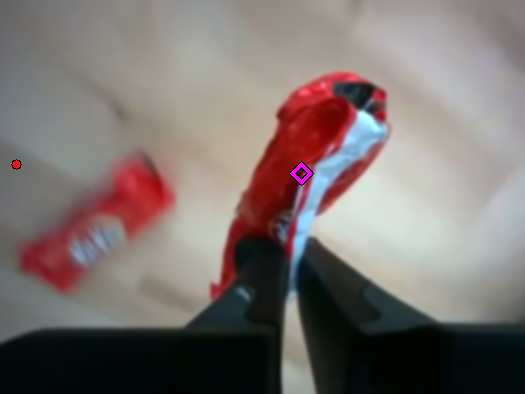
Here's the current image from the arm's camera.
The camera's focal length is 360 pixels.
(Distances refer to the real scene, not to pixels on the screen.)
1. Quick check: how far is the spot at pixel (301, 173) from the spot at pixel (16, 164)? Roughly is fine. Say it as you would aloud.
one hundred fifty-nine millimetres
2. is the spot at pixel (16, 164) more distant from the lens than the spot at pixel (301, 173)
yes
